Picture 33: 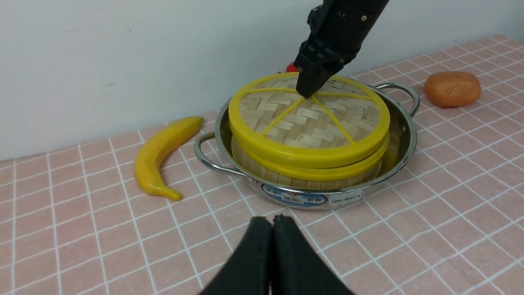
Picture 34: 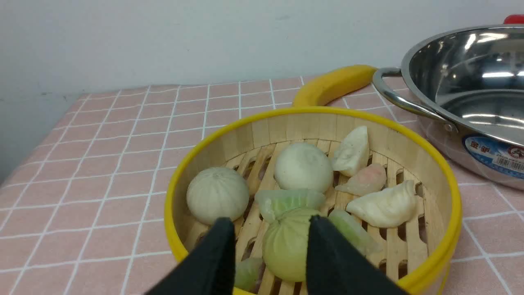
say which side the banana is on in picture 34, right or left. right
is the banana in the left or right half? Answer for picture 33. left
